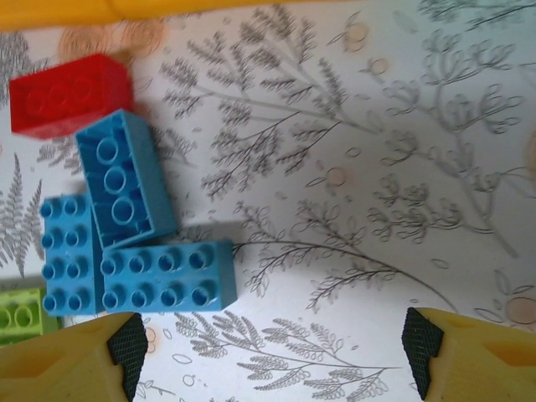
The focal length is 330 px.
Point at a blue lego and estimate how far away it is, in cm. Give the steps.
Position in the image: (132, 211)
Endpoints: (105, 118), (140, 240)
Apparent size = sqrt((140 - 105)^2 + (240 - 118)^2) = 127 px
Actual size ≈ 6.4 cm
Depth = focal length * actual size / apparent size = 330 * 6.4 / 127 = 16.6 cm
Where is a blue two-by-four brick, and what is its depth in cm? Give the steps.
Position in the image: (69, 240)
Endpoints: (70, 195), (73, 314)
Apparent size = sqrt((73 - 70)^2 + (314 - 195)^2) = 119 px
Actual size ≈ 6.1 cm
Depth = focal length * actual size / apparent size = 330 * 6.1 / 119 = 16.9 cm
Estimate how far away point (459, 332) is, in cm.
7.3
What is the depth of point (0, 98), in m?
0.215
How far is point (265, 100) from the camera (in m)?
0.165
